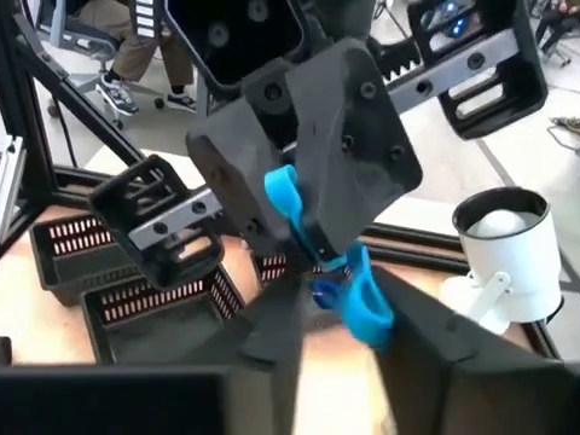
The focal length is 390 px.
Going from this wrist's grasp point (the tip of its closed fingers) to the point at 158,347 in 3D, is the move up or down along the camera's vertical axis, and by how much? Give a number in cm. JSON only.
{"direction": "down", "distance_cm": 12.7}

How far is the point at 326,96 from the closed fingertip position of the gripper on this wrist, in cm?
6.0

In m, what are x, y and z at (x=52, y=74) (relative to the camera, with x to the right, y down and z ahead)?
(-0.281, -0.170, 0.470)

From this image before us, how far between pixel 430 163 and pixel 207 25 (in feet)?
9.077

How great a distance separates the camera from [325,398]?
430 millimetres

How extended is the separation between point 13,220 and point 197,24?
1.725ft

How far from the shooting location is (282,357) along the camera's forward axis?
6.4 centimetres

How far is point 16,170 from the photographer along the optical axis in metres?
0.524

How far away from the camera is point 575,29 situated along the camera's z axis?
4.709 metres

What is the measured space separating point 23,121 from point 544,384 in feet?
2.008

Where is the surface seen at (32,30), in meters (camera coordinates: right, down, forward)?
(-0.296, -0.215, 0.456)

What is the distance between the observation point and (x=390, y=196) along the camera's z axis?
0.135m

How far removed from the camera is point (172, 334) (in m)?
0.457

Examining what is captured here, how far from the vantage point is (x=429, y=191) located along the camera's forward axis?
7.956 feet

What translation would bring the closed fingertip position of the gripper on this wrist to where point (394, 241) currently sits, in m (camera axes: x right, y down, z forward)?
(0.161, 0.021, 0.544)

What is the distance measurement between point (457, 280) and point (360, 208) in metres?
0.549

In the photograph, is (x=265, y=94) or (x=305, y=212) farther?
(x=265, y=94)

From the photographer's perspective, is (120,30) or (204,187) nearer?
(204,187)

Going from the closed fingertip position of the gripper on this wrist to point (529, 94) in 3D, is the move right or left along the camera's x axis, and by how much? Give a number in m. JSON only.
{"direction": "right", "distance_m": 0.081}

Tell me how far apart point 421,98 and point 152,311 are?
42.0cm

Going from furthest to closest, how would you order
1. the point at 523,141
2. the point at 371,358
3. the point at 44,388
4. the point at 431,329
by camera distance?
1. the point at 523,141
2. the point at 371,358
3. the point at 431,329
4. the point at 44,388

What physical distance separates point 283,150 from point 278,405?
0.113 meters

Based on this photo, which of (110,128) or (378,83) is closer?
(378,83)

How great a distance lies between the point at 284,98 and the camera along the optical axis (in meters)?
0.158

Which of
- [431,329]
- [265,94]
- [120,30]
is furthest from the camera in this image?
[120,30]

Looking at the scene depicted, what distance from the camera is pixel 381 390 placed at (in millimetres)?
446

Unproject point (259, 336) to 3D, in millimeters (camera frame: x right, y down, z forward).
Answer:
(-5, 20, 66)
